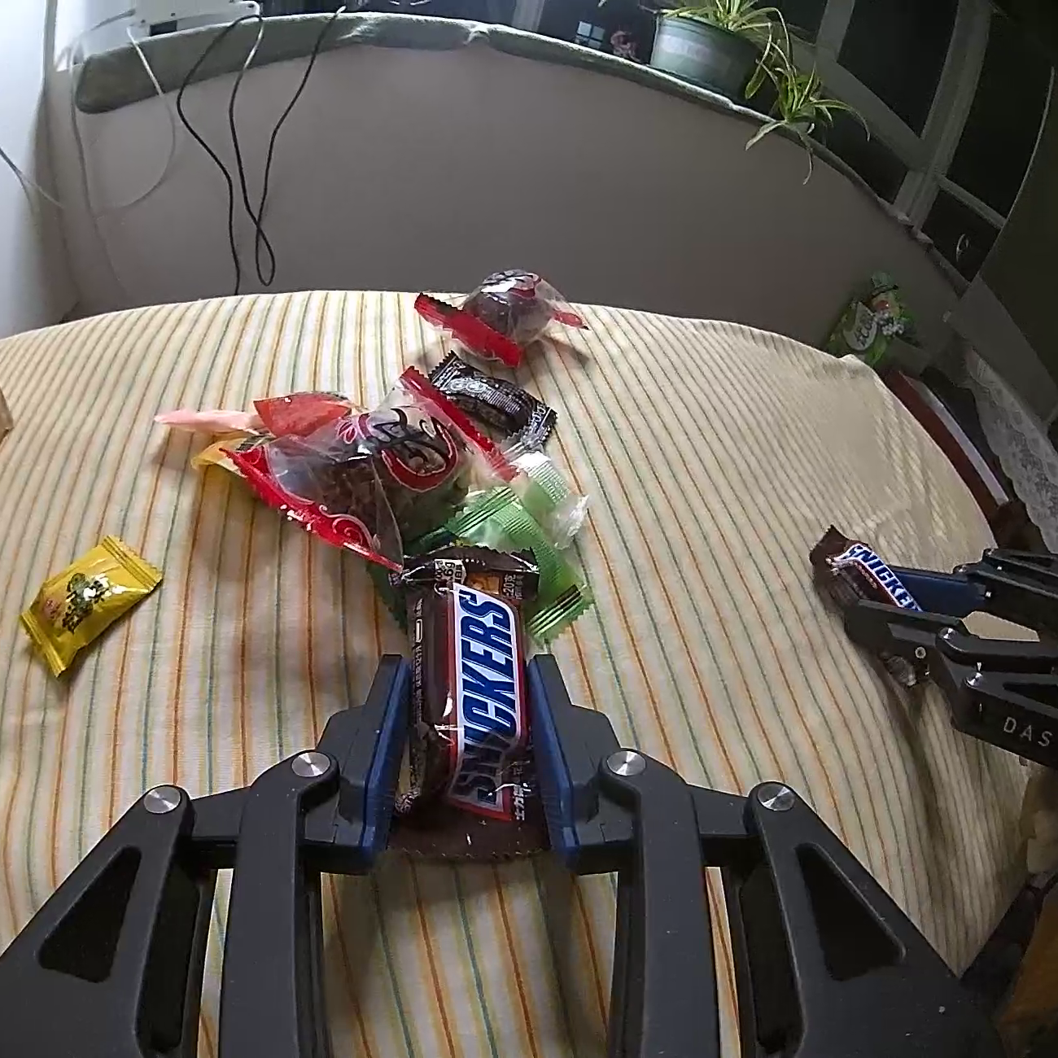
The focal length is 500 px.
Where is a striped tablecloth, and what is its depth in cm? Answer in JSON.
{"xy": [722, 455], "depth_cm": 20.6}
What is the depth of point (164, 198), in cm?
37.6
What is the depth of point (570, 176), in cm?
44.7
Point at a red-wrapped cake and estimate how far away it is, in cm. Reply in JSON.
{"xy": [363, 472], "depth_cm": 12.8}
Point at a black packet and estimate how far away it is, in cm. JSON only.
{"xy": [495, 395], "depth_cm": 18.5}
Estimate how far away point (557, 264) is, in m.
0.541
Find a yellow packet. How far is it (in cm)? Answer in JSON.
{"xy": [87, 593], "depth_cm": 11.3}
